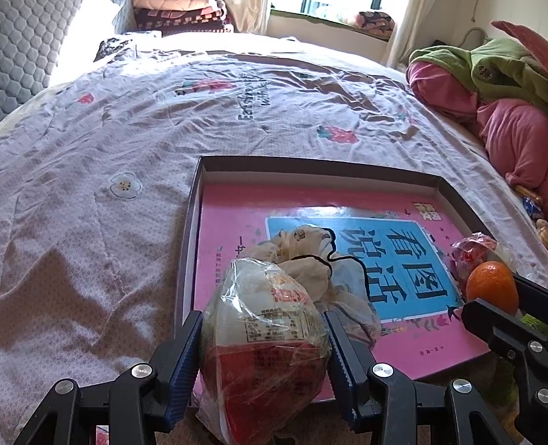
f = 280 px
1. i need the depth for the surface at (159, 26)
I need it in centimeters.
Approximately 127.7cm.
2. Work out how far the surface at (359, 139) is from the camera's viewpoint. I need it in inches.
About 16.5in from the camera.
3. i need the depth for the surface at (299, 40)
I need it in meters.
Around 2.263m.
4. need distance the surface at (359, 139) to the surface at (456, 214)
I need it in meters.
About 0.199m apart.
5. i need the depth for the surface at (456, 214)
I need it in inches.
The camera is 11.3in from the surface at (456, 214).
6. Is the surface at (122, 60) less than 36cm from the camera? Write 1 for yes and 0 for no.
0
